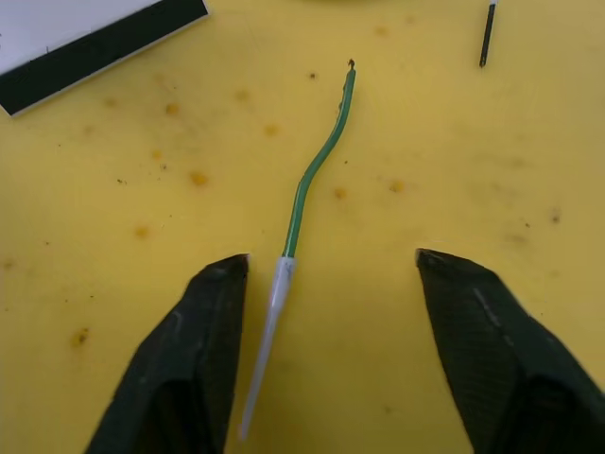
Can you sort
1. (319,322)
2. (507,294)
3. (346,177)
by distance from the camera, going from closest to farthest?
(507,294) < (319,322) < (346,177)

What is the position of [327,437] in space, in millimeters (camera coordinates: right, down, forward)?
(6, 49, 84)

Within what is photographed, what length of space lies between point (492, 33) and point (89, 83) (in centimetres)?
17.2

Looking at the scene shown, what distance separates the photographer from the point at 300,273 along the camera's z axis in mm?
103

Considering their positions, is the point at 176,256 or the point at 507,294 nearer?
the point at 507,294

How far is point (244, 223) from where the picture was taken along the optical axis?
112 millimetres

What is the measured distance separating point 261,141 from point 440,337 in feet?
0.268

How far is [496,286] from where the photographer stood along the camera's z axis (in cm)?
7.7

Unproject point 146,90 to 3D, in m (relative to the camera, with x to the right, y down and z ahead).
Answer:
(-0.058, -0.050, 0.137)

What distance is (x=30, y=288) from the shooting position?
0.104 meters

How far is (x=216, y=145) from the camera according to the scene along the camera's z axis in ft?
0.414

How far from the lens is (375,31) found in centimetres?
15.8

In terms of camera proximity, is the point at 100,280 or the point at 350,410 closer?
the point at 350,410

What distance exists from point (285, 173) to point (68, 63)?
92 mm

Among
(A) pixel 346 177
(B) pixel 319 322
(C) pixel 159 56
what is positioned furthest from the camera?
(C) pixel 159 56

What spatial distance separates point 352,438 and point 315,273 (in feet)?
0.137

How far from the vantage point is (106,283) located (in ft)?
0.363

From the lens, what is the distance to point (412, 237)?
0.364 ft

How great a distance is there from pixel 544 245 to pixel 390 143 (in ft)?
0.198

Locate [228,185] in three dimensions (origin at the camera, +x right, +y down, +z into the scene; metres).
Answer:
(-0.024, -0.012, 0.119)

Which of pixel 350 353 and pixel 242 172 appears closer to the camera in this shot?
pixel 350 353

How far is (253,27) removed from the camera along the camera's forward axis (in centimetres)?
15.5
